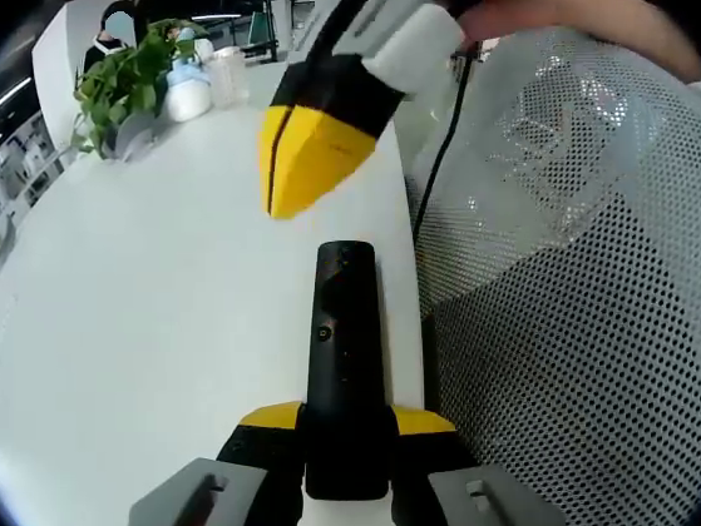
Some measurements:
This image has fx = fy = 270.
1. Looking at this photo, what's the depth of the white tabletop @ column 147, row 327? Use cm. Digits only.
14.7
2. Which sits in front relative to the camera, point column 414, row 277 or point column 314, row 129?
point column 314, row 129
3. Between point column 143, row 331 and the white tabletop @ column 147, row 327, what's the distance? Use cm. Digits only.
0.4
4. Tell me the distance from the camera to point column 410, row 362. Use cm. Digits only.
14.0
5. depth from camera for point column 438, row 206
Use cm. Digits only.
21.1
